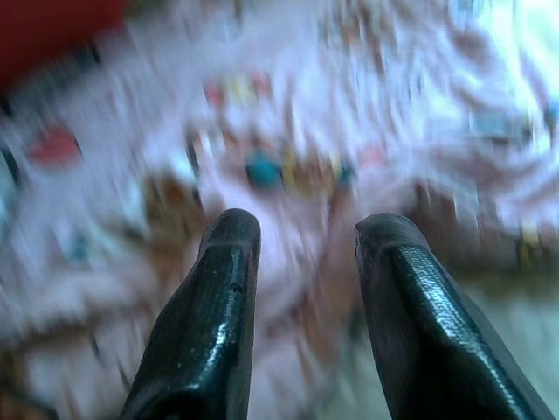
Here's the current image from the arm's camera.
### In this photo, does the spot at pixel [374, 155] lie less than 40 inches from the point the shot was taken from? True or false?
true

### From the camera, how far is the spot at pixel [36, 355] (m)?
0.312 metres

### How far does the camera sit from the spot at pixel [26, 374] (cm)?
30.6 centimetres

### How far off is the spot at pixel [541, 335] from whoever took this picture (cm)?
35.5 centimetres

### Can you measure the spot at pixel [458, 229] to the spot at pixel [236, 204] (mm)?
237 millimetres

